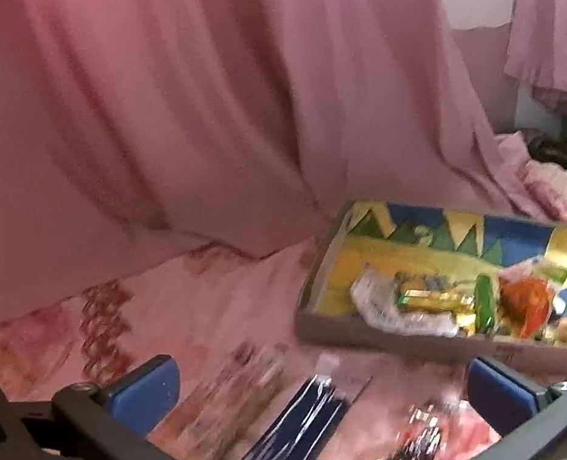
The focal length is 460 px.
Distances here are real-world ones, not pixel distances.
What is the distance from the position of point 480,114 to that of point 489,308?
0.380 meters

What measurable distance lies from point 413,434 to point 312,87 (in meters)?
0.440

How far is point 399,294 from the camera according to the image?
0.384 meters

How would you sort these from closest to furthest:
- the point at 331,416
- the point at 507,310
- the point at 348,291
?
the point at 331,416
the point at 507,310
the point at 348,291

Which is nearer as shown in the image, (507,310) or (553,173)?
(507,310)

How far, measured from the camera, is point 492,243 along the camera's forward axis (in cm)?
51.8

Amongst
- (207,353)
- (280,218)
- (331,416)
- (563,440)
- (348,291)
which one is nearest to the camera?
(563,440)

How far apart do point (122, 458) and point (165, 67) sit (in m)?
0.485

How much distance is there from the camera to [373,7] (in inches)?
23.06

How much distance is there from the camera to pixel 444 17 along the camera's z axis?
0.531 metres

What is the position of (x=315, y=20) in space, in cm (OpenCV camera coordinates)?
(3.8, -27.5, 54.8)

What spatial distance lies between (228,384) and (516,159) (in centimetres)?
56.8

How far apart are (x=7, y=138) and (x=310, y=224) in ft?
1.330

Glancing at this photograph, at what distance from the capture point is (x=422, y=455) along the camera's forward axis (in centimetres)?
26.4

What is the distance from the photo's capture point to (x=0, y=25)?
38.2 centimetres

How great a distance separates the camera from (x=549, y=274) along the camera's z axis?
396 mm

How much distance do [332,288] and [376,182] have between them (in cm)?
25.7

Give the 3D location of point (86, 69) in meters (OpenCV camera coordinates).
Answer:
(-0.208, -0.168, 0.421)

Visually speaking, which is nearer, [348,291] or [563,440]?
[563,440]

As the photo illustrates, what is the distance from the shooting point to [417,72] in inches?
23.83

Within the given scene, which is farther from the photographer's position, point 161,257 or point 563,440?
point 161,257

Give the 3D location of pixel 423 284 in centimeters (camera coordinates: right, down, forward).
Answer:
(13.2, 5.1, 41.3)

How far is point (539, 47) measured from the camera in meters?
0.744
